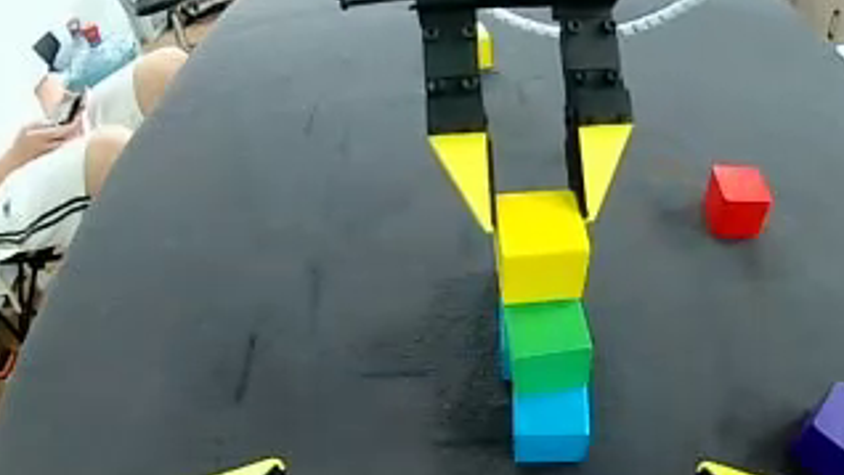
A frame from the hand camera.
1. If this photo were flipped upside down, would the purple cube at (842, 428) appear above the yellow cube at (542, 240)?
yes
2. If you ran np.flipud on the photo, which side would the red cube at (736, 200) appear on, right or left?
right
3. For a viewer looking at a mirror reflection of this photo, which item sits on the left-hand side, the red cube at (736, 200) or the yellow cube at (542, 240)?
the red cube
4. Would it be wrong to say the blue cube at (553, 420) is in the right half of the picture?
no
5. In a swap of the blue cube at (553, 420) and the purple cube at (842, 428), is the purple cube at (842, 428)'s trip across the image toward the right or left?
left
6. To drag a selection box from the center of the yellow cube at (542, 240) to the center of the purple cube at (842, 428) in top-origin pixel coordinates, would the y displacement be negative or positive?
positive
